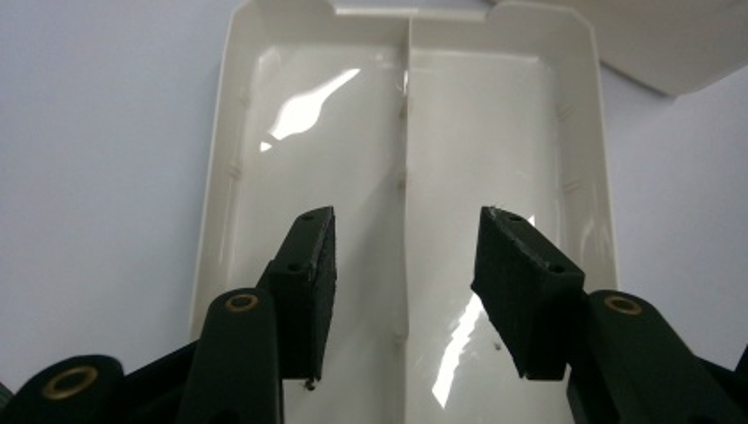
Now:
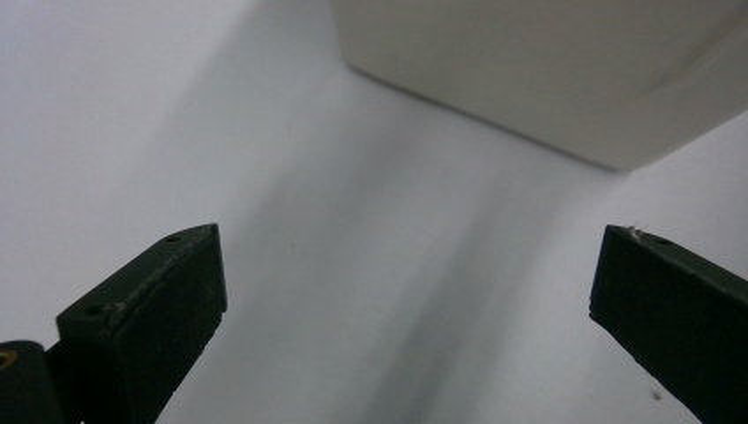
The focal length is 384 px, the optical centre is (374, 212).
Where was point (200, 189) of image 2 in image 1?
[286, 63]
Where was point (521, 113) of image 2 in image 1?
[597, 29]
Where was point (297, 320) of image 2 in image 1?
[372, 189]
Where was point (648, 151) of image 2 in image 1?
[704, 74]
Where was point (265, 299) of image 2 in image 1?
[344, 168]
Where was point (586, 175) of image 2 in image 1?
[638, 98]
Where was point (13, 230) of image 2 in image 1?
[102, 78]
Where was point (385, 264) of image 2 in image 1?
[454, 150]
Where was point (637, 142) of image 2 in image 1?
[698, 64]
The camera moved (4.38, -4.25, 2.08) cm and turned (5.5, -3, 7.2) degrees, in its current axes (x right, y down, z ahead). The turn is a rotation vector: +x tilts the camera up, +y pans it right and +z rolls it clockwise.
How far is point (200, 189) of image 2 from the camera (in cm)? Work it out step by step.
Same point in image 1: (286, 63)
Lens distortion: small
Corrected for the turn = (286, 63) rotated by (-5.5, 3, -7.2) degrees = (294, 116)
Shift in x = 294 - 200 = 94 px
Pixels from centre = 294 - 374 = -80 px
Depth = (focal length * move right - pixels from centre * move ahead) / shift = (384 * 4.38 - (-80) * 2.08) / 94 = (1681.92 - (-166.4)) / 94 = 1848.32 / 94 = 19.7 cm
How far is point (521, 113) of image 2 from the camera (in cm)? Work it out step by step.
Same point in image 1: (597, 29)
Lens distortion: small
Corrected for the turn = (597, 29) rotated by (-5.5, 3, -7.2) degrees = (592, 41)
Shift in y = 41 - 113 = -72 px
Pixels from centre = 41 - 212 = -171 px
Depth = (focal length * move down - pixels from centre * move ahead) / shift = (384 * (-4.25) - (-171) * 2.08) / (-72) = (-1632 - (-355.68)) / (-72) = -1276.32 / (-72) = 17.7 cm
